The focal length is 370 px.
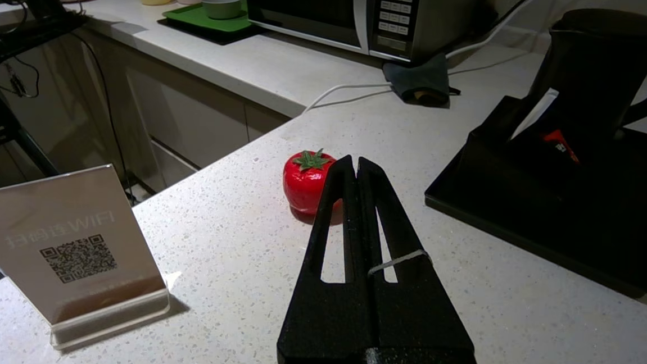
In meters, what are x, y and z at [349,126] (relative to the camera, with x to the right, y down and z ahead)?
(0.044, -0.092, 0.606)

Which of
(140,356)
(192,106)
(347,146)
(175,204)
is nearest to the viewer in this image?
(140,356)

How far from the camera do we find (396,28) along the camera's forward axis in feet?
2.321

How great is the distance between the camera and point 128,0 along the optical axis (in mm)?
1189

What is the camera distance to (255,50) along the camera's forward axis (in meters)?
0.857

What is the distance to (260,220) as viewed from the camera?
439 mm

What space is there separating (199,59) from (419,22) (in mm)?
472

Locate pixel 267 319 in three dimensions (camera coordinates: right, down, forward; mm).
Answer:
(-52, 129, 340)

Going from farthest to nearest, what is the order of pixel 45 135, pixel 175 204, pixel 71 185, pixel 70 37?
pixel 45 135 > pixel 70 37 > pixel 175 204 > pixel 71 185

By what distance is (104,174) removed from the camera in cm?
26.4

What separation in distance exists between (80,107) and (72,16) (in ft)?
1.577

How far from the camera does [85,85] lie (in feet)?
4.494

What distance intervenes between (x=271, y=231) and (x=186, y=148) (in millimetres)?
813

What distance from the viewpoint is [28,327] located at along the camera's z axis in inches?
13.04

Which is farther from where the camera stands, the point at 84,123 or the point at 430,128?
the point at 84,123

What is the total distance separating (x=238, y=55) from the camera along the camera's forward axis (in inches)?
32.80

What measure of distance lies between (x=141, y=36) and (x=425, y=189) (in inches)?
33.06

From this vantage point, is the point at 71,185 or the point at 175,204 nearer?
the point at 71,185

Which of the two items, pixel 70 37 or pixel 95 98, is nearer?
pixel 70 37

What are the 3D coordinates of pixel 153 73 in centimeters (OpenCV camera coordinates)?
(-46.9, -29.8, 101.3)

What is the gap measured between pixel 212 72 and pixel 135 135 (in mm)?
738

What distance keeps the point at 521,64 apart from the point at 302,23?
1.646 feet

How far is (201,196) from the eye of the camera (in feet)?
1.551
